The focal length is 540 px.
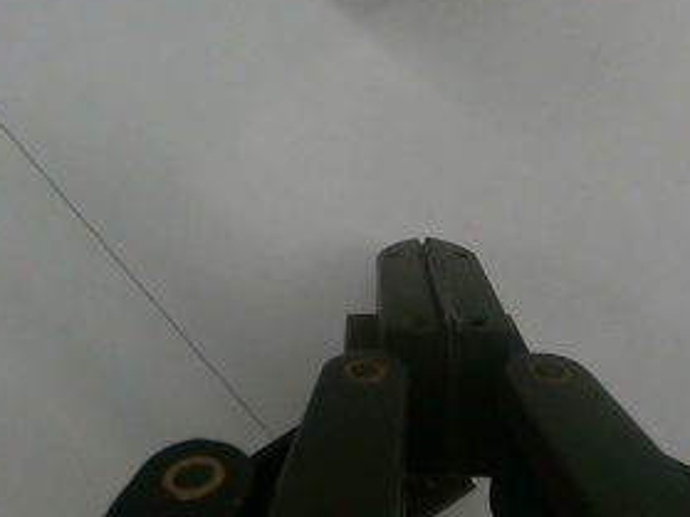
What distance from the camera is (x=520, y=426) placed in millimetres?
62

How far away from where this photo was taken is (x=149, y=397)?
0.125 m

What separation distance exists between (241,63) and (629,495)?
12.3cm

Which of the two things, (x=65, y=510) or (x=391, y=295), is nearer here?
(x=391, y=295)

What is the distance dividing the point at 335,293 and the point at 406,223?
23mm

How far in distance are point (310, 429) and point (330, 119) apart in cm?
8.8

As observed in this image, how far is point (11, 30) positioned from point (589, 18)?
147 mm

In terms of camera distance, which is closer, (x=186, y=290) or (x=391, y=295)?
(x=391, y=295)

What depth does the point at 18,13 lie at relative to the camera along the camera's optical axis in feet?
0.469

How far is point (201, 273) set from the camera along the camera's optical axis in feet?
0.419

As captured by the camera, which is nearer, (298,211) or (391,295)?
(391,295)

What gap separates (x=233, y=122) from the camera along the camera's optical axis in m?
0.133

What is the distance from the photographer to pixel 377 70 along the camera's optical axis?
0.431 feet

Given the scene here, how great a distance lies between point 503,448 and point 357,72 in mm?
96

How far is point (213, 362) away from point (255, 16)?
0.282ft

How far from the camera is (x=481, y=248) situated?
123mm

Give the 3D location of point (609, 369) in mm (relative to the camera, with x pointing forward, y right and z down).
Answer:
(116, 59, 25)

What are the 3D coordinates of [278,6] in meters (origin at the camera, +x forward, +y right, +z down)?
(0.136, -0.017, -0.064)

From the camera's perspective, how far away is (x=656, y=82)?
12.5 centimetres

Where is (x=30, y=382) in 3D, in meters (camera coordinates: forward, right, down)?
(0.128, -0.073, 0.029)

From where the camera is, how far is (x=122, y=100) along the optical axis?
0.136 meters
